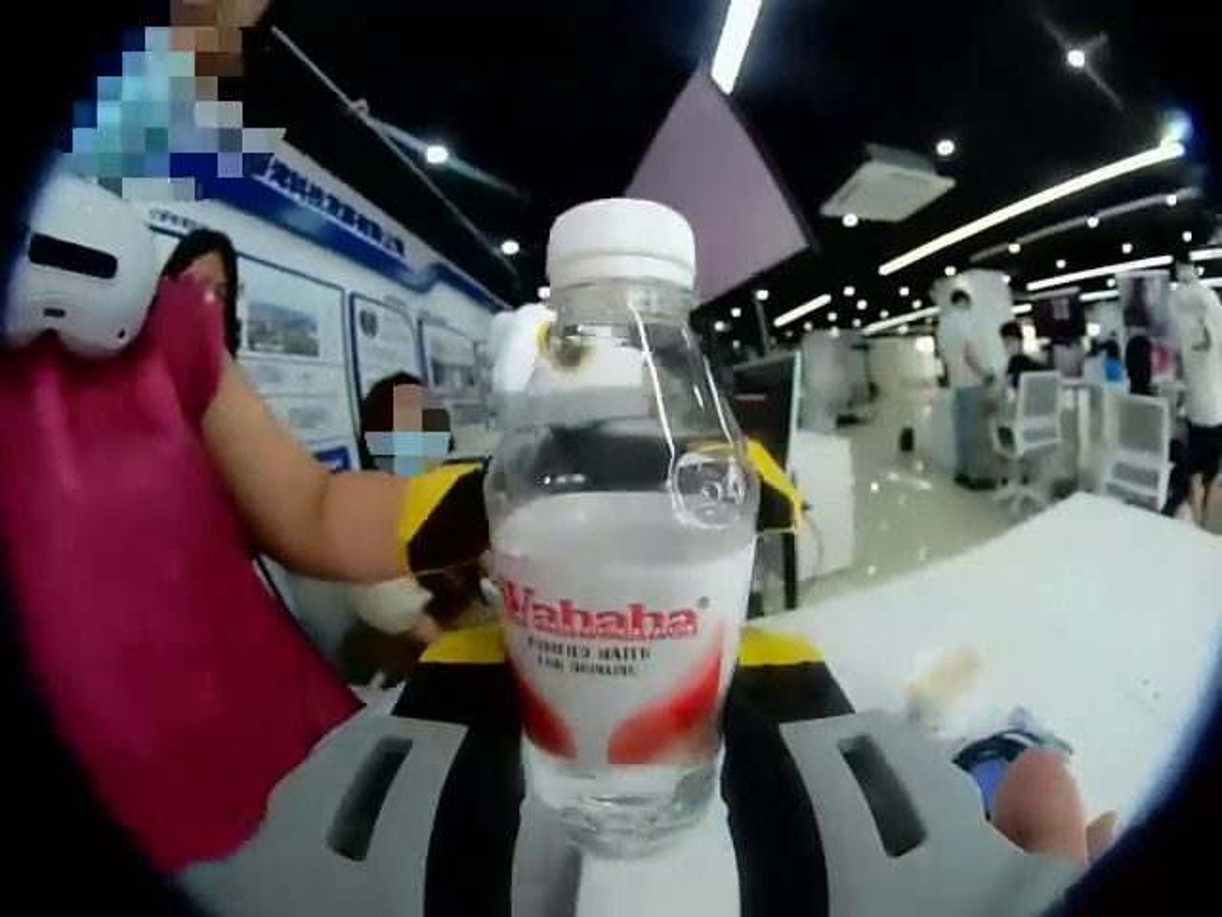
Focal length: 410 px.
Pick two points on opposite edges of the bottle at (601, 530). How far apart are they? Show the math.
Real span ≈ 4.7 cm
Edges: (490, 542), (754, 514)
Apparent span = √((754 - 490)² + (542 - 514)²) = 265 px
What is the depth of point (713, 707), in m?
0.069
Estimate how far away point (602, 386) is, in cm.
6.7
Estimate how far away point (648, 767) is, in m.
0.065
